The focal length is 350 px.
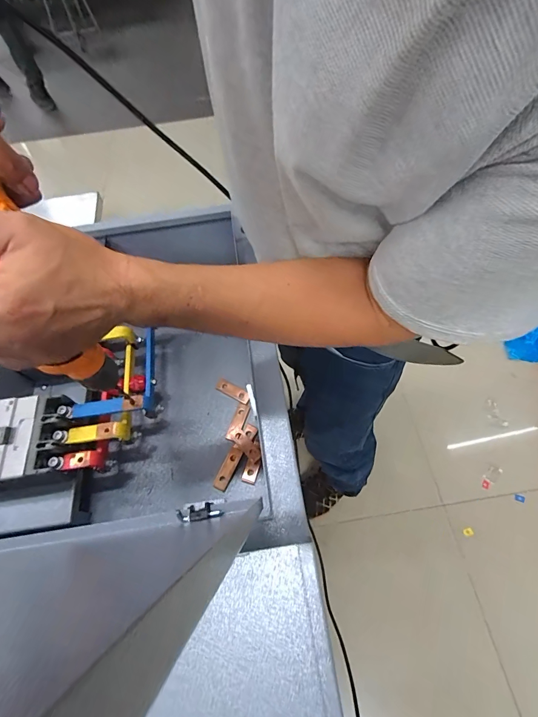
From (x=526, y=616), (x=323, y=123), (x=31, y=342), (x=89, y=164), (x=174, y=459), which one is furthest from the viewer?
(x=89, y=164)

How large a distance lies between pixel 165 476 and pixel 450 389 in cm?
116.3

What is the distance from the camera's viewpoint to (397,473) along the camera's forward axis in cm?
125.0

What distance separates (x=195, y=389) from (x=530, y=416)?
46.24 inches

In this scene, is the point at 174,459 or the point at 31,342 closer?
the point at 31,342

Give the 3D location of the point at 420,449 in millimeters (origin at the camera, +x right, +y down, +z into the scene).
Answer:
(537, 322, 1238)

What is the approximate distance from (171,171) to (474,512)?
2.264 metres

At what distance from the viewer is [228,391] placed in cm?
56.7

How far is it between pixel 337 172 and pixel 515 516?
1.252 metres

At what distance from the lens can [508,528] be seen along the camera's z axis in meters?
1.042

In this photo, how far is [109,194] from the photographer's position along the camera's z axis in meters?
1.951

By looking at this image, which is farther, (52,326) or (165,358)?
(165,358)

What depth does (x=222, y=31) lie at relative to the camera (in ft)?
0.692

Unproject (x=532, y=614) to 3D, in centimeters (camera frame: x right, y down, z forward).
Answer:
(70.0, 67.9, 92.4)

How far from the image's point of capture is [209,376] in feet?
1.920

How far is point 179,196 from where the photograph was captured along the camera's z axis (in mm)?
2128

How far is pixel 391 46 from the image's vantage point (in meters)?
0.134

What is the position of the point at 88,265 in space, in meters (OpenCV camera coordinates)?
(-0.127, -0.066, 0.245)

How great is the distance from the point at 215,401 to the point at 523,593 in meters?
1.040

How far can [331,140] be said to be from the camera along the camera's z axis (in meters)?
0.178

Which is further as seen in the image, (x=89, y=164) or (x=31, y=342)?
(x=89, y=164)

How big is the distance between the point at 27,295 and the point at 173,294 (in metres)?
0.092

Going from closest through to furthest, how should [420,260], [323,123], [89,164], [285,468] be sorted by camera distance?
[323,123] < [420,260] < [285,468] < [89,164]
